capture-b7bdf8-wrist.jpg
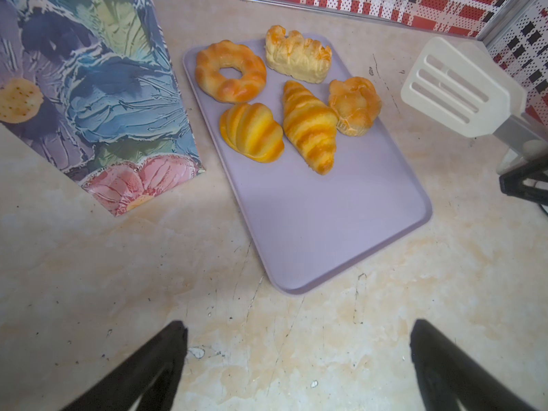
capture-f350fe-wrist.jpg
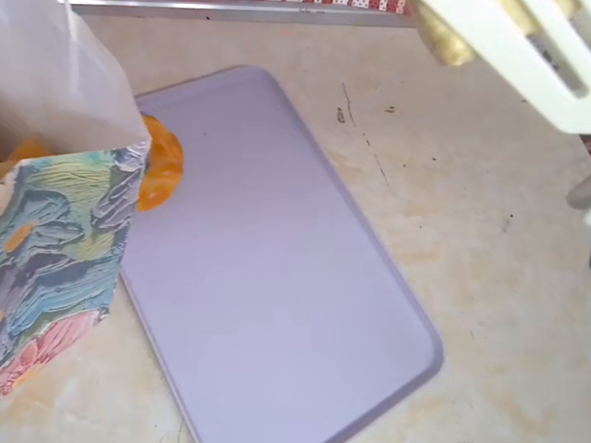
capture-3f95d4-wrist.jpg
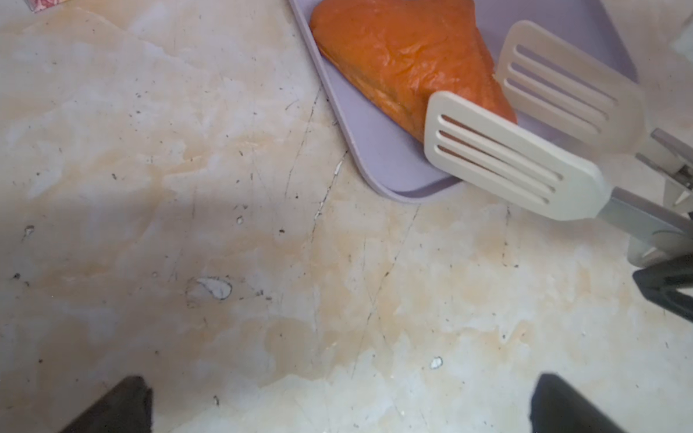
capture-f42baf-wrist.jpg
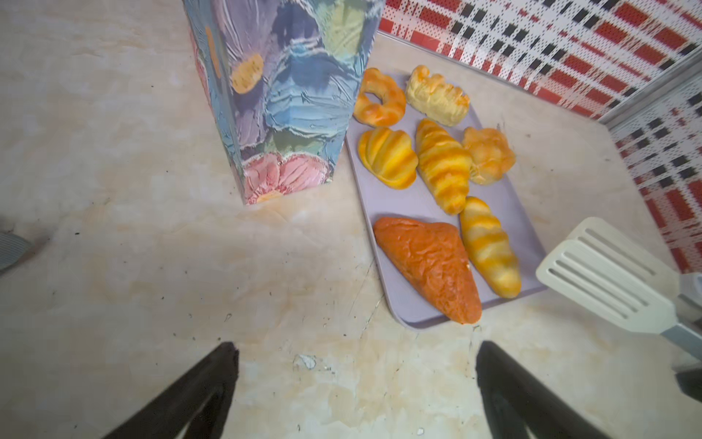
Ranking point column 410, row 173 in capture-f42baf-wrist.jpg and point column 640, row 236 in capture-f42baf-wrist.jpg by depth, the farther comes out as point column 640, row 236 in capture-f42baf-wrist.jpg.
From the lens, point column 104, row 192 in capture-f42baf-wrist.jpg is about 240mm away.
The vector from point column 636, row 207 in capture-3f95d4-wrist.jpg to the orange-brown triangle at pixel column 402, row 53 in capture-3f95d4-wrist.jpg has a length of 126mm.
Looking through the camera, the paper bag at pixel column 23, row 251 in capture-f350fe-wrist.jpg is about 235mm away.
